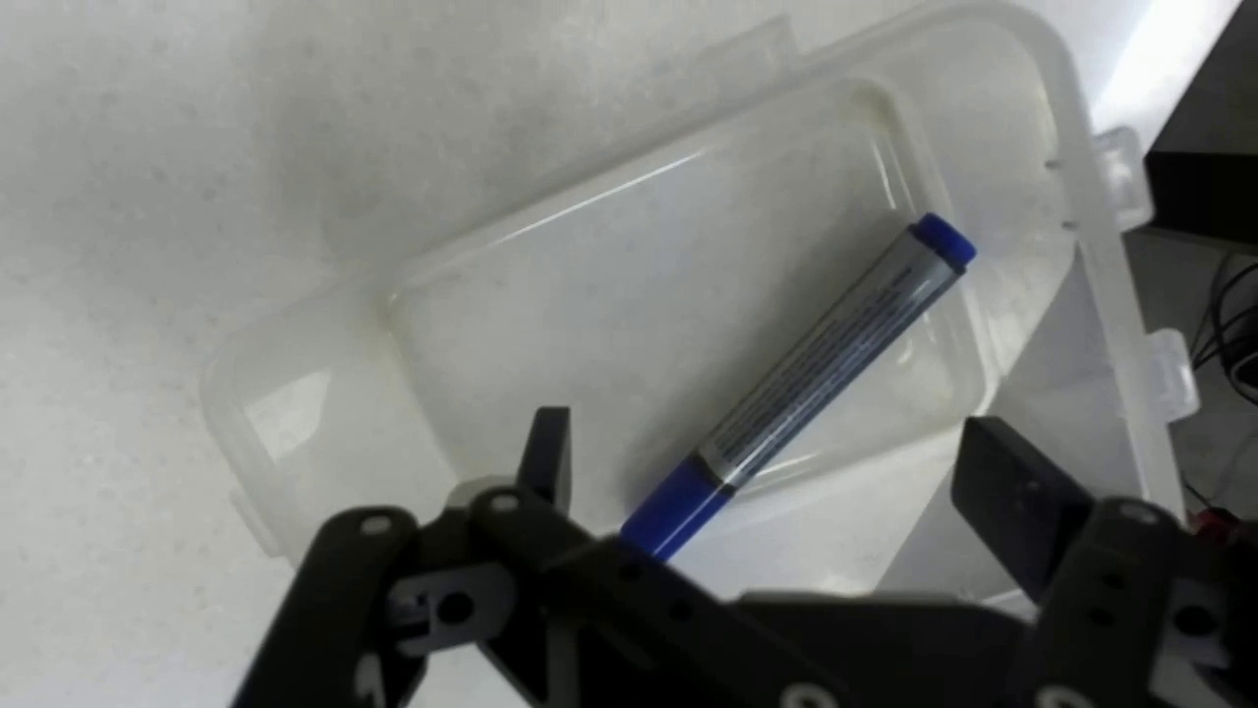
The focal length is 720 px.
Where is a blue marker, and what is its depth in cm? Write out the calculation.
Position in the image: (821, 369)
Edge pixels: (774, 366), (821, 411)
Span in the image = √((821 - 774)² + (411 - 366)²) = 65 px
Actual span ≈ 1.8 cm
Depth = focal length · actual span / span in the image = 720 · 1.8 / 65 = 19.9 cm
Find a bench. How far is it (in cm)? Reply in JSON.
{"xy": [129, 324], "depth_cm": 22.5}
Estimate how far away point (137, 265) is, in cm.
21.8
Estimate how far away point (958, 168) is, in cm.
19.4
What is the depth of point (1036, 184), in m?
0.20
